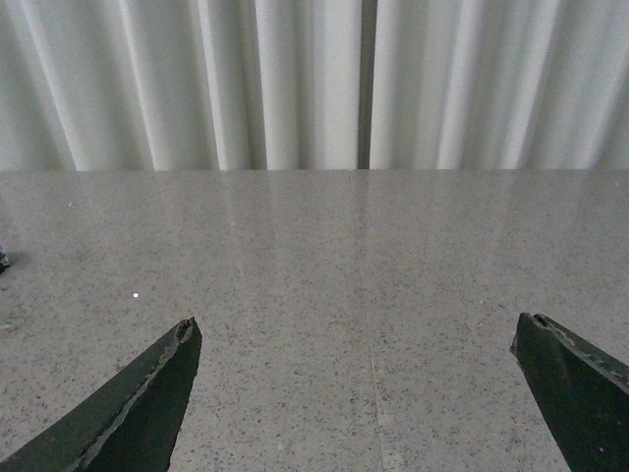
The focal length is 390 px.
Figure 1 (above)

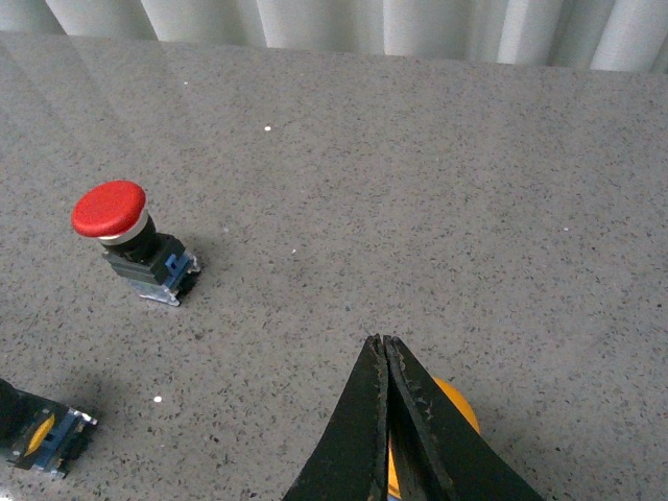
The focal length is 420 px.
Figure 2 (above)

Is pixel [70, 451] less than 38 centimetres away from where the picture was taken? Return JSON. {"estimate": true}
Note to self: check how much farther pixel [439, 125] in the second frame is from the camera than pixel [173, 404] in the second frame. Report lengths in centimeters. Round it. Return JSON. {"estimate_cm": 12}
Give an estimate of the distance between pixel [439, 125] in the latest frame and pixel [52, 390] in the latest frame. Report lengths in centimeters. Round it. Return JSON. {"estimate_cm": 33}
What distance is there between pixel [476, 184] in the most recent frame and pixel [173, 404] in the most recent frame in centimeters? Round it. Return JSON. {"estimate_cm": 24}
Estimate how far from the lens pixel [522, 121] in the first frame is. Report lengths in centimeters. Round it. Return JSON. {"estimate_cm": 64}
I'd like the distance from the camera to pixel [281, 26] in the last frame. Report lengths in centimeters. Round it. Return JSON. {"estimate_cm": 46}
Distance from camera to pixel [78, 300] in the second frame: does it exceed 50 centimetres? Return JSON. {"estimate": false}
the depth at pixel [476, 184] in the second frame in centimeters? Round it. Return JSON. {"estimate_cm": 30}
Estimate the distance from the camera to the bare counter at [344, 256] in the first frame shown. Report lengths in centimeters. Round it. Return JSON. {"estimate_cm": 43}
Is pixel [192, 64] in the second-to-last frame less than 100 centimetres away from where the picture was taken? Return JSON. {"estimate": true}
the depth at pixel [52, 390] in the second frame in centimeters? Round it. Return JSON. {"estimate_cm": 24}
